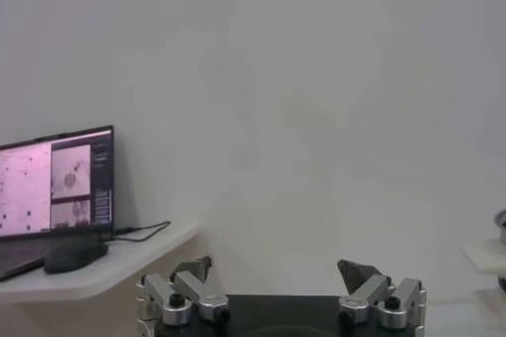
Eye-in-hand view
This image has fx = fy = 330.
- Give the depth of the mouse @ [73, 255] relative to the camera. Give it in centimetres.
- 49.4 centimetres
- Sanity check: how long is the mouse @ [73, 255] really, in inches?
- 3.8 inches
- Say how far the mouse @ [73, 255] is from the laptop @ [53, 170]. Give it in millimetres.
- 389 millimetres
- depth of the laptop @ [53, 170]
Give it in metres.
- 0.783 metres
